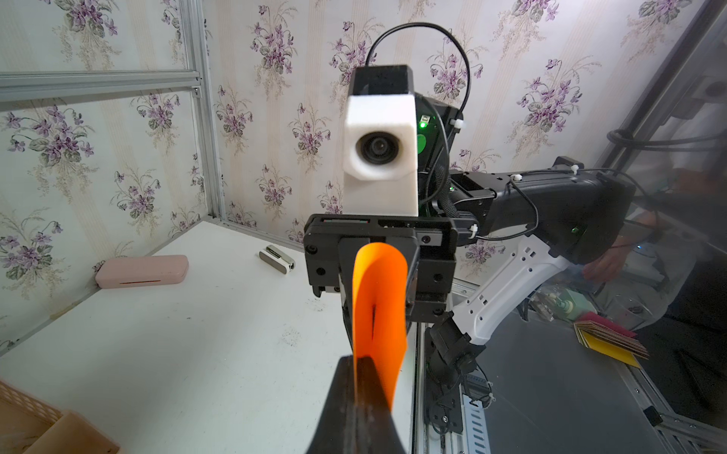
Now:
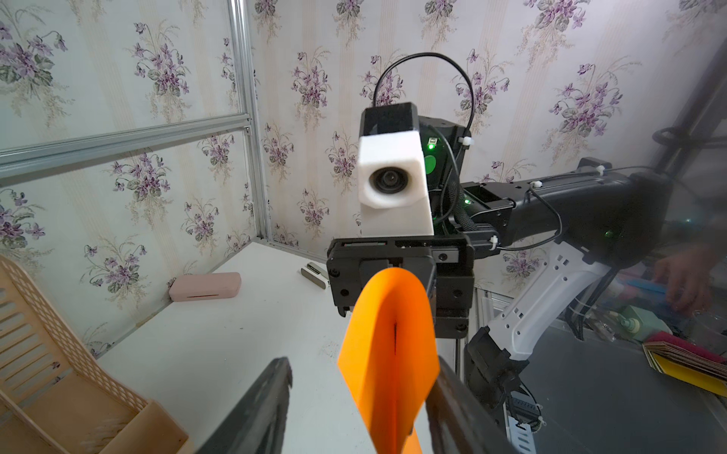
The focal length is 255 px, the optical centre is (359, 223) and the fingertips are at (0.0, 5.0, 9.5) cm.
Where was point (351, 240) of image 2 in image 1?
[331, 216]
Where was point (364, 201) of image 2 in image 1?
[348, 170]
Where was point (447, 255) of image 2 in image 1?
[431, 238]
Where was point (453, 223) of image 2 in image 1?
[436, 208]
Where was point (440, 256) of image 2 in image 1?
[423, 238]
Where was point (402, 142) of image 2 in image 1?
[396, 105]
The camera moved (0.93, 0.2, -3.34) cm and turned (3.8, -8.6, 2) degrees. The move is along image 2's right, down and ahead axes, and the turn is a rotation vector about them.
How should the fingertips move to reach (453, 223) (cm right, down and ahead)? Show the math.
In image 1: (436, 208)
Lens distortion: small
With the camera's turn undone = (436, 208) rotated by (-3.8, 8.6, -2) degrees = (480, 221)
Disparity in x = 480 − 453 = 27 px
Pixels from centre = 480 − 359 = 121 px
Depth = (focal length × move right − pixels from centre × move ahead) ÷ disparity = (255 × 0.93 − 121 × (-3.34)) ÷ 27 = (237.15 − (-404.14)) ÷ 27 = 641.29 ÷ 27 = 23.8 cm
Right of the camera = (x − centre x) × depth ÷ focal length = (453 − 359) × 23.8 ÷ 255 = 8.8 cm
Down from the camera = (y − centre y) × depth ÷ focal length = (223 − 223) × 23.8 ÷ 255 = 0.0 cm
From the fingertips = (right, down, depth) − fingertips = (8.8, 0.0, 23.8) − (0.0, 5.0, 9.5) = (8.8, -5.0, 14.3) cm
If I closed now, would that point be between the fingertips? no
